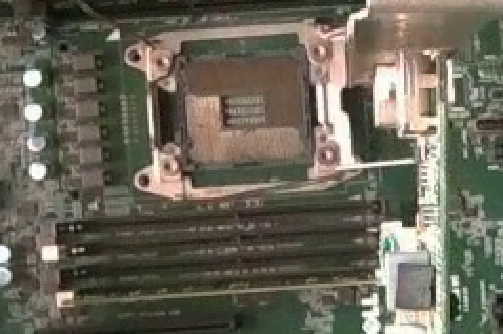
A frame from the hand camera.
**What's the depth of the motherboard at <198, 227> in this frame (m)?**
I'd say 0.373 meters.

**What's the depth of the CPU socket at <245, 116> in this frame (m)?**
I'd say 0.371 meters.

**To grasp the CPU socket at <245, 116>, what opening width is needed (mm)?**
It's about 85 millimeters across.

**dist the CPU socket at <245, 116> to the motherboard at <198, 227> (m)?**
Looks like 0.054 meters.

